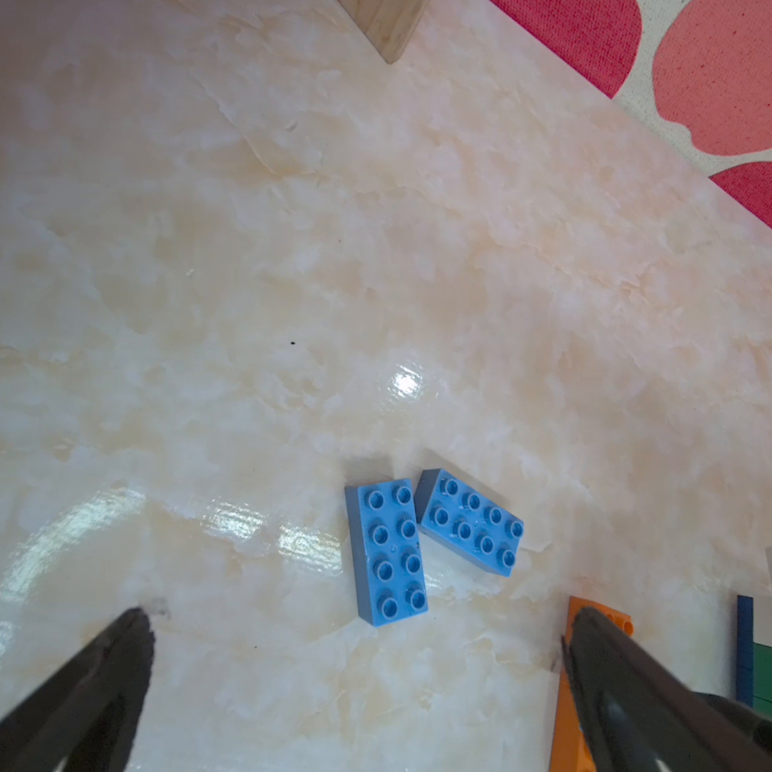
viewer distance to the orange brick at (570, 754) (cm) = 24.8
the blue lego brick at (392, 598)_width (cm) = 3.5
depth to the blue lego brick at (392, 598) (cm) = 21.6
